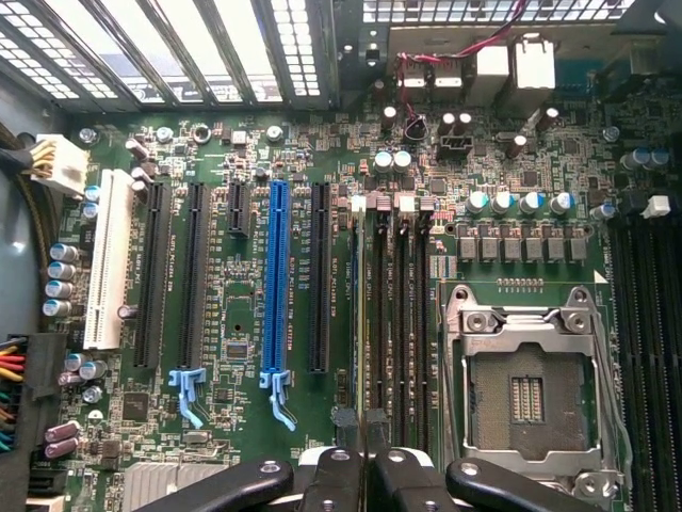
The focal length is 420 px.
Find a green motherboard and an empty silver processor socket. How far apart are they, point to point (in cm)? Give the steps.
Green motherboard: pixel (229, 357), depth ≈ 20.1 cm
Empty silver processor socket: pixel (528, 389), depth ≈ 19.2 cm
Gap across the image ≈ 14.0 cm
Depth gap = 20.1 - 19.2 = 0.9 cm
Total distance = sqrt(gap across the image^2 + depth gap^2) = sqrt(14.0^2 + 0.9^2) = 14.0 cm
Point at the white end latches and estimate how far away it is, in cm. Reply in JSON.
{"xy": [359, 204], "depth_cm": 19.1}
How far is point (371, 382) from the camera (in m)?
0.196
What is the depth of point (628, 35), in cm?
18.9
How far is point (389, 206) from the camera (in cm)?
19.1
